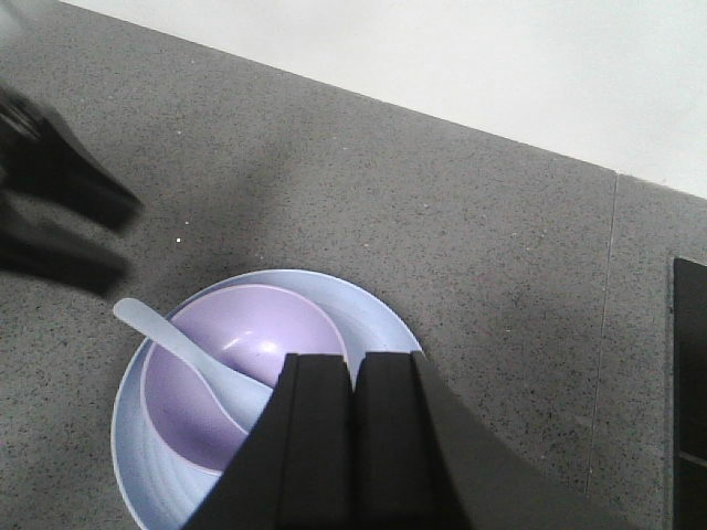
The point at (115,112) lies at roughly 59.6 centimetres from the camera.
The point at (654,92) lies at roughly 53.2 centimetres from the camera.
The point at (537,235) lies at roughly 53.9 centimetres from the camera.
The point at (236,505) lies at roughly 7.0 centimetres from the camera.
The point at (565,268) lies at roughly 51.7 centimetres from the camera.
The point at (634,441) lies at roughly 42.0 centimetres from the camera.
